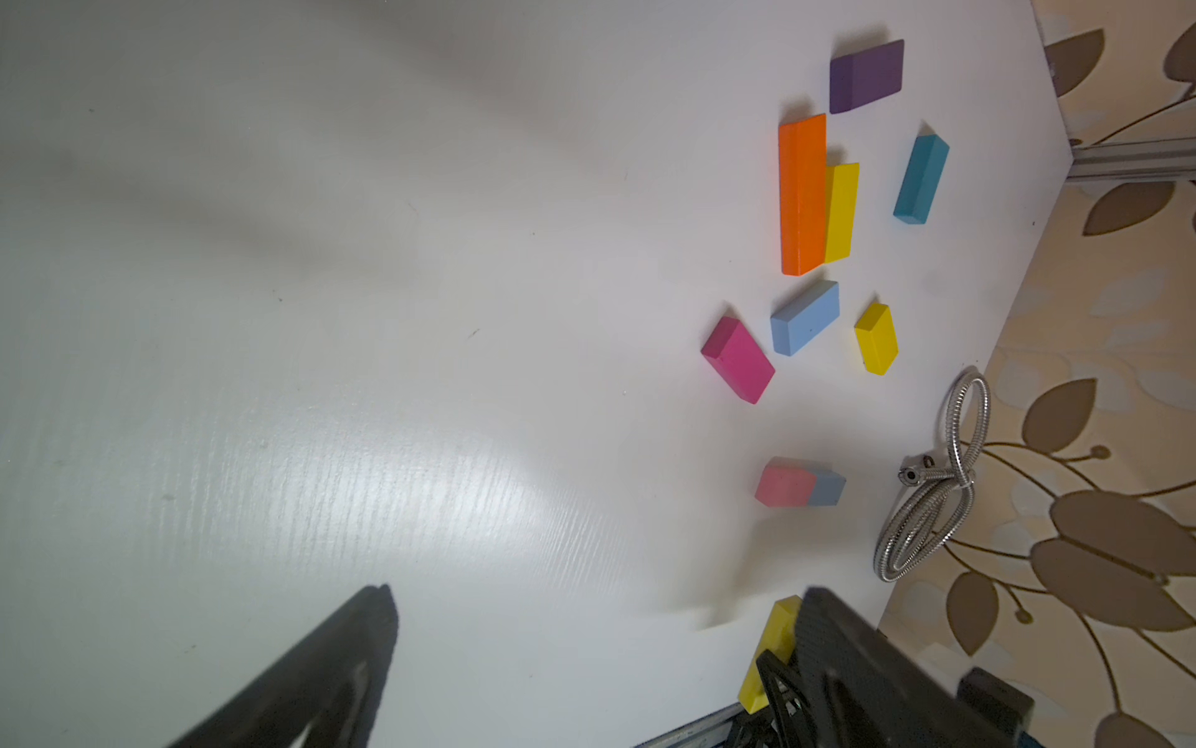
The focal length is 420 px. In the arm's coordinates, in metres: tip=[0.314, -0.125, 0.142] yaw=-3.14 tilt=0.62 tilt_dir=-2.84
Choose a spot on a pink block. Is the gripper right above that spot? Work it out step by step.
Pink block: pixel (732, 351)
Spot straight below the gripper: (444, 419)
Gap right in the image: about 0.178 m
Gap up in the image: about 0.010 m
Image right, in the arm's axes = (cos(yaw), sin(yaw)) = (cos(-3.14), sin(-3.14)) = (-1.000, -0.002)
Image up, in the arm's axes = (-sin(yaw), cos(yaw)) = (0.002, -1.000)
Move = gap right * image right + gap up * image up = 0.178 * (-1.000, -0.002) + 0.010 * (0.002, -1.000) = (-0.178, -0.010) m
New position = tip + move = (0.314, -0.125) + (-0.178, -0.010) = (0.136, -0.135) m
Distance to move = sqrt((-0.178)^2 + (-0.010)^2) = 0.178 m
Lined up (within 0.02 m)? 0.178 >= 0.02, so no
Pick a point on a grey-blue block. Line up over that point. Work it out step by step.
Grey-blue block: pixel (828, 487)
Spot straight below the gripper: (444, 419)
Gap right in the image: about 0.329 m
Gap up in the image: about -0.134 m
Image right, in the arm's axes = (cos(yaw), sin(yaw)) = (cos(-3.14), sin(-3.14)) = (-1.000, -0.002)
Image up, in the arm's axes = (-sin(yaw), cos(yaw)) = (0.002, -1.000)
Move = gap right * image right + gap up * image up = 0.329 * (-1.000, -0.002) + (-0.134) * (0.002, -1.000) = (-0.329, 0.133) m
New position = tip + move = (0.314, -0.125) + (-0.329, 0.133) = (-0.015, 0.008) m
Distance to move = sqrt((-0.329)^2 + 0.133^2) = 0.355 m
Lined up already (within 0.02 m)? 0.355 >= 0.02, so no
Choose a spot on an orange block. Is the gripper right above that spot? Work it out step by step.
Orange block: pixel (803, 136)
Spot straight below the gripper: (444, 419)
Gap right in the image: about 0.219 m
Gap up in the image: about 0.132 m
Image right, in the arm's axes = (cos(yaw), sin(yaw)) = (cos(-3.14), sin(-3.14)) = (-1.000, -0.002)
Image up, in the arm's axes = (-sin(yaw), cos(yaw)) = (0.002, -1.000)
Move = gap right * image right + gap up * image up = 0.219 * (-1.000, -0.002) + 0.132 * (0.002, -1.000) = (-0.219, -0.132) m
New position = tip + move = (0.314, -0.125) + (-0.219, -0.132) = (0.095, -0.257) m
Distance to move = sqrt((-0.219)^2 + (-0.132)^2) = 0.256 m
Lined up (within 0.02 m)? 0.256 >= 0.02, so no
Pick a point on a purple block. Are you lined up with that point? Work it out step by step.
Purple block: pixel (866, 73)
Spot straight below the gripper: (444, 419)
Gap right in the image: about 0.272 m
Gap up in the image: about 0.171 m
Image right, in the arm's axes = (cos(yaw), sin(yaw)) = (cos(-3.14), sin(-3.14)) = (-1.000, -0.002)
Image up, in the arm's axes = (-sin(yaw), cos(yaw)) = (0.002, -1.000)
Move = gap right * image right + gap up * image up = 0.272 * (-1.000, -0.002) + 0.171 * (0.002, -1.000) = (-0.272, -0.172) m
New position = tip + move = (0.314, -0.125) + (-0.272, -0.172) = (0.042, -0.297) m
Distance to move = sqrt((-0.272)^2 + (-0.172)^2) = 0.322 m
Lined up (within 0.02 m)? 0.322 >= 0.02, so no
